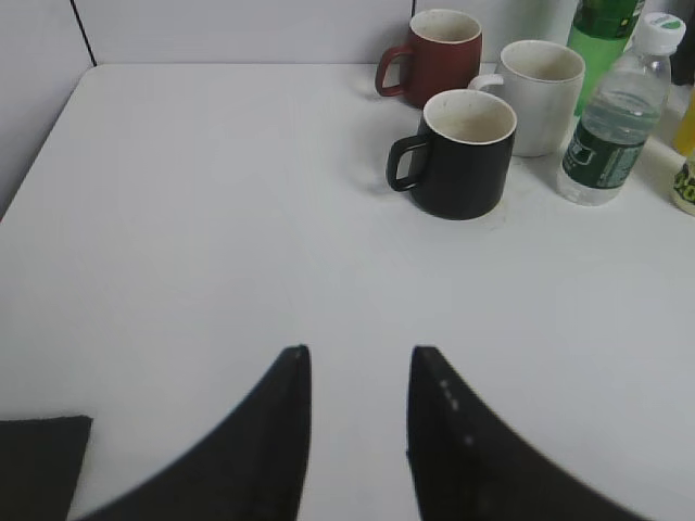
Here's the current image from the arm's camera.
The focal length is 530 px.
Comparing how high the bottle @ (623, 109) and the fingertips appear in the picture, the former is higher.
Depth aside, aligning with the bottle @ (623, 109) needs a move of 220mm to the right and 17mm up.
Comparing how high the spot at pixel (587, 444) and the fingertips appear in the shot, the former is lower.
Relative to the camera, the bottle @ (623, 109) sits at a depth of 439mm.
